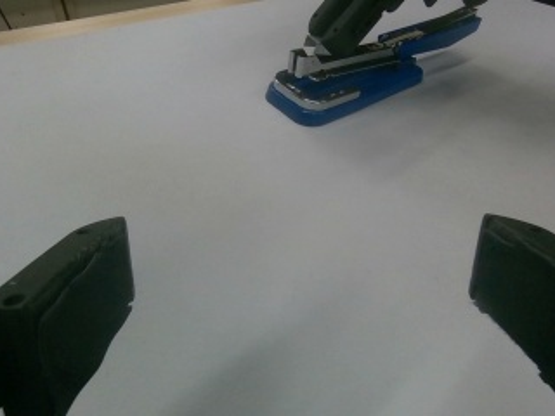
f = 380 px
distance from camera to the stapler near <347, 84>?
(A) 51.0 cm
(B) 94.0 cm
(C) 27.7 cm
(D) 173.2 cm
C
Checking: how far is the stapler near <347, 84> from point <49, 177>?
(A) 12.4 cm
(B) 4.4 cm
(C) 20.6 cm
(D) 7.4 cm
C
Distance from camera: which is greater, point <460, 309> or point <49, 177>?
(A) point <49, 177>
(B) point <460, 309>
A
Point <380, 191> closer than 30 cm to the lens?
(A) Yes
(B) No
A
Need depth of point <287, 295> from the camera.
(A) 4.3 cm
(B) 33.1 cm
(C) 16.8 cm
(D) 8.5 cm
C
